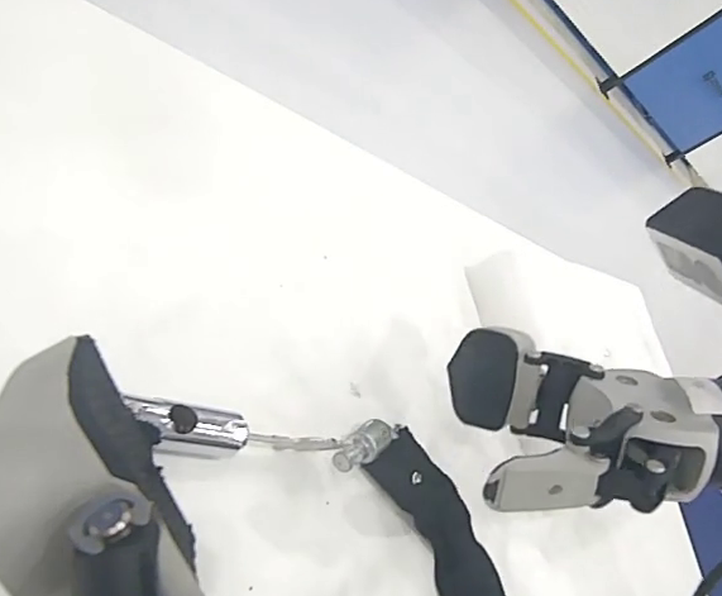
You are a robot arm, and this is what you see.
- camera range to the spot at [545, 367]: 31.0 cm
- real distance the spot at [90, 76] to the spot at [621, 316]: 48.6 cm
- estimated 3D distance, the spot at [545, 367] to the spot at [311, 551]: 15.0 cm
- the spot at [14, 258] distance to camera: 22.9 cm
